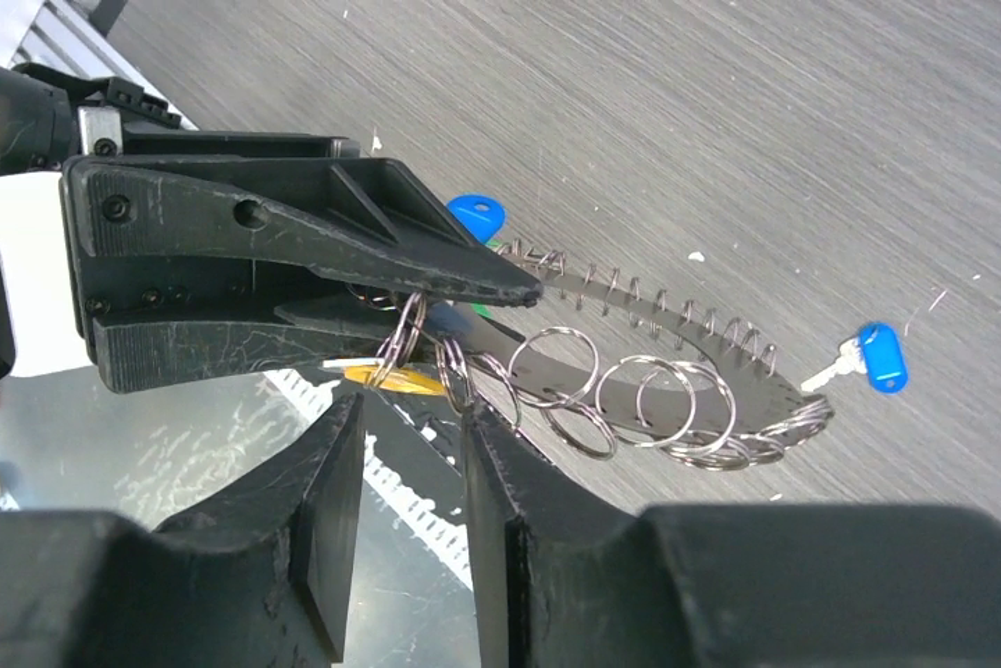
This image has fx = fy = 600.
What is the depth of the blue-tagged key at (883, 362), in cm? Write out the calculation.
Physical span ≈ 5.0 cm
Endpoints: (873, 322), (892, 392)
Span in the image = √((892 − 873)² + (392 − 322)²) = 73 px
Distance = focal length × physical span ÷ span in the image = 600 × 5.0 ÷ 73 = 41.1 cm
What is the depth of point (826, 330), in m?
0.422
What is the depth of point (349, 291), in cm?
18.9
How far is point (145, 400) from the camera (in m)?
0.615
